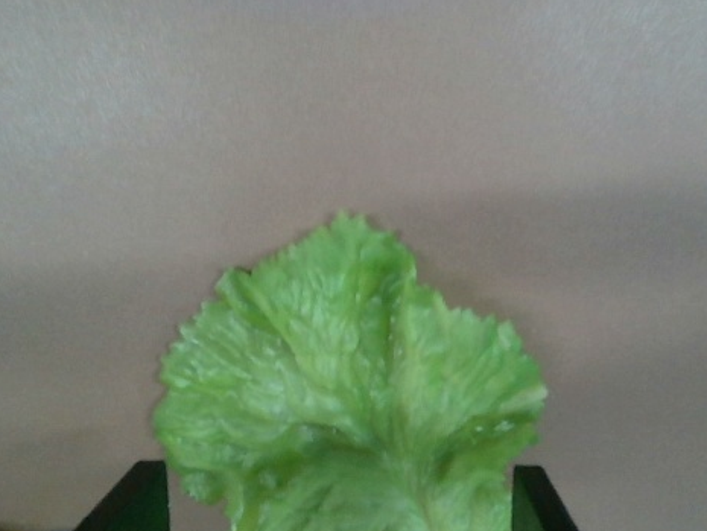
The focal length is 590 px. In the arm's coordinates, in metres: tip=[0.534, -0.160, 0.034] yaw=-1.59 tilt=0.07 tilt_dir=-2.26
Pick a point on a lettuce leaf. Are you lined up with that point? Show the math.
Lettuce leaf: at (355, 414)
Spot straight below the gripper: (345, 434)
Gap right in the image ≈ 0.004 m
Gap up in the image ≈ 0.007 m
Image right, in the arm's axes = (cos(yaw), sin(yaw)) = (cos(-1.59), sin(-1.59)) = (-0.019, -1.000)
Image up, in the arm's axes = (-sin(yaw), cos(yaw)) = (1.000, -0.019)
Move = gap right × image right + gap up × image up = 0.004 × (-0.019, -1.000) + 0.007 × (1.000, -0.019) = (0.007, -0.004) m
Goal = tip + move = (0.534, -0.160) + (0.007, -0.004) = (0.541, -0.164) m
Length of the move = √(0.007² + (-0.004)²) = 0.008 m
Lined up (within 0.02 m)? 0.008 < 0.02, so yes
